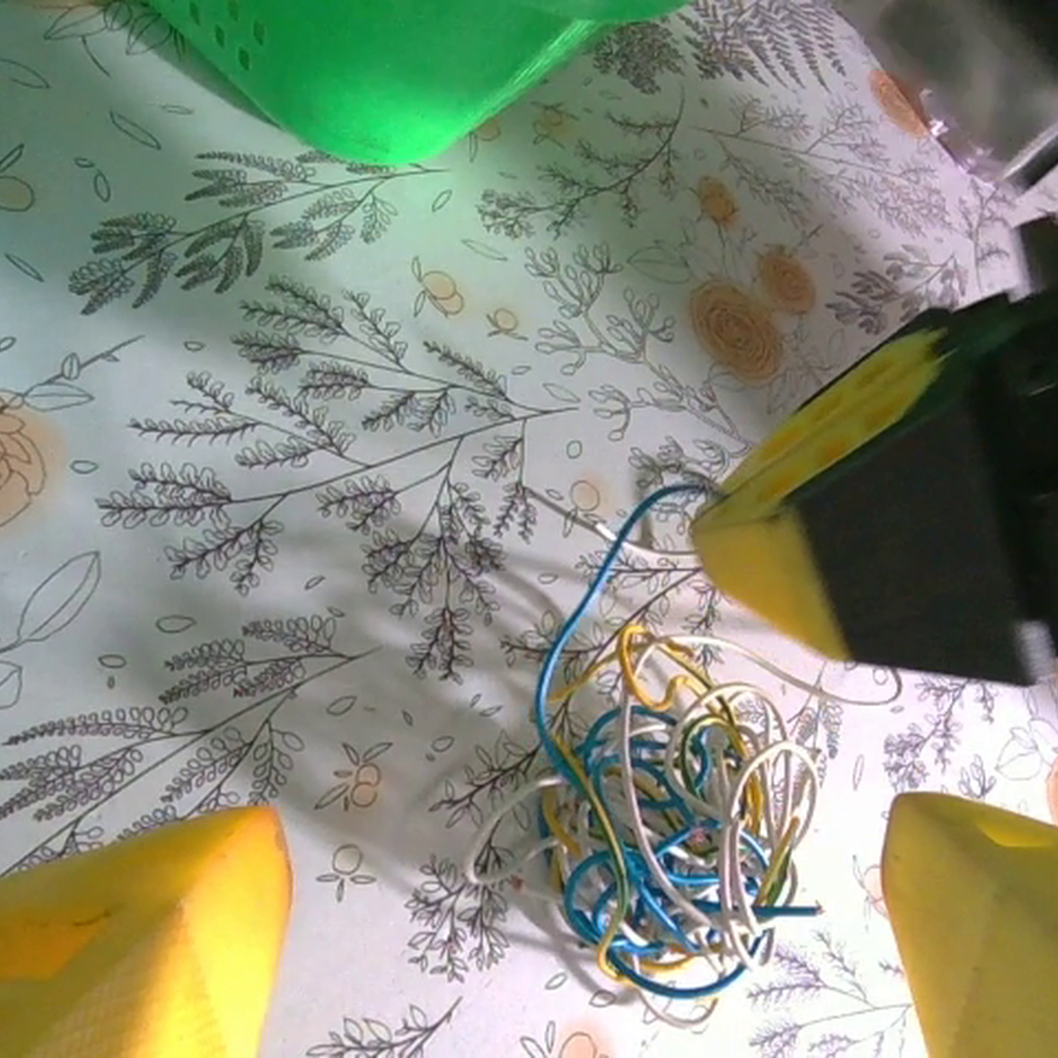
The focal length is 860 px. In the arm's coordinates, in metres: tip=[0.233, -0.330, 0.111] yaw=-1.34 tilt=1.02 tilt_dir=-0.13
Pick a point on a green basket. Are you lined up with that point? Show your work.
Green basket: pixel (382, 82)
Spot straight below the gripper: (345, 898)
Gap right in the picture: about -0.024 m (measured parallel to the ground, though from here the point appears right of the landing spot)
Gap up in the picture: about 0.168 m
Picture right, in the arm's axes = (cos(yaw), sin(yaw)) = (cos(-1.34), sin(-1.34)) = (0.229, -0.973)
Picture up, in the arm's axes = (-sin(yaw), cos(yaw)) = (0.973, 0.229)
Move = gap right * picture right + gap up * picture up = -0.024 * (0.229, -0.973) + 0.168 * (0.973, 0.229) = (0.158, 0.062) m
Target = tip + move = (0.233, -0.330) + (0.158, 0.062) = (0.391, -0.268) m
Length of the move = sqrt(0.158^2 + 0.062^2) = 0.170 m
Lined up (within 0.02 m)? 0.170 >= 0.02, so no
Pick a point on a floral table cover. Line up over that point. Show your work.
Floral table cover: pixel (250, 428)
Spot straight below the gripper: (345, 898)
Gap right in the picture: about -0.034 m
Gap up in the picture: about 0.095 m
Picture right, in the arm's axes = (cos(yaw), sin(yaw)) = (cos(-1.34), sin(-1.34)) = (0.229, -0.973)
Picture up, in the arm's axes = (-sin(yaw), cos(yaw)) = (0.973, 0.229)
Move = gap right * picture right + gap up * picture up = -0.034 * (0.229, -0.973) + 0.095 * (0.973, 0.229) = (0.085, 0.055) m
Target = tip + move = (0.233, -0.330) + (0.085, 0.055) = (0.318, -0.275) m
Length of the move = sqrt(0.085^2 + 0.055^2) = 0.101 m
Lined up before moving (within 0.02 m)? 0.101 >= 0.02, so no
